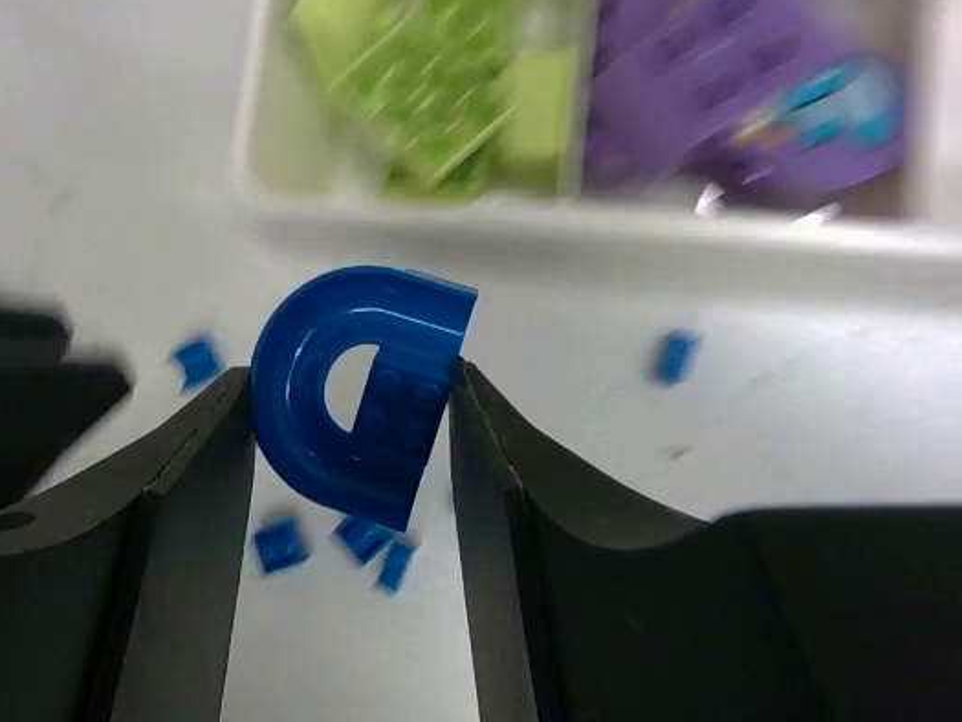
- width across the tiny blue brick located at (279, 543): 16 millimetres
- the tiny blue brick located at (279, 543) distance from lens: 259 millimetres
